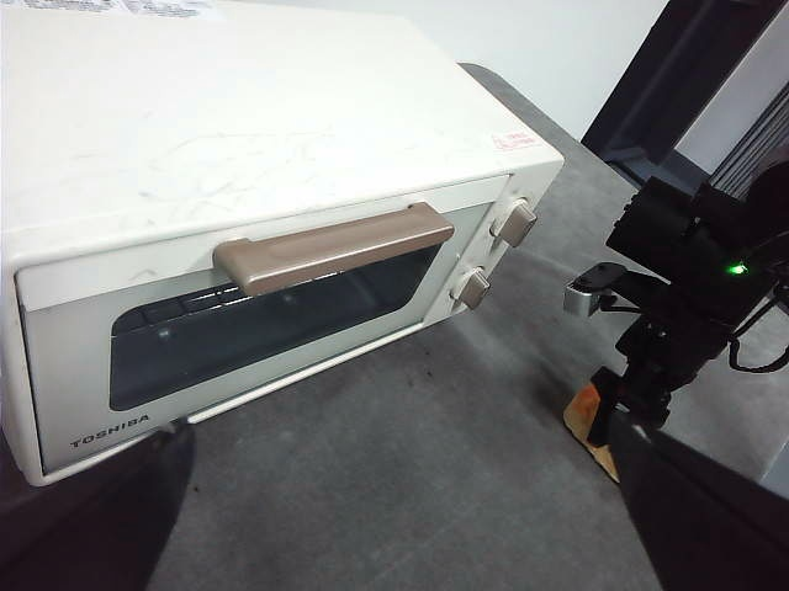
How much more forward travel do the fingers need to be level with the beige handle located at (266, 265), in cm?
13.5 cm
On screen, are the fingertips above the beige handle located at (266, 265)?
no
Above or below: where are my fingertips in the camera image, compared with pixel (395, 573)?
above
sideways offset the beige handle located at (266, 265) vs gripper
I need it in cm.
left by 6.2 cm
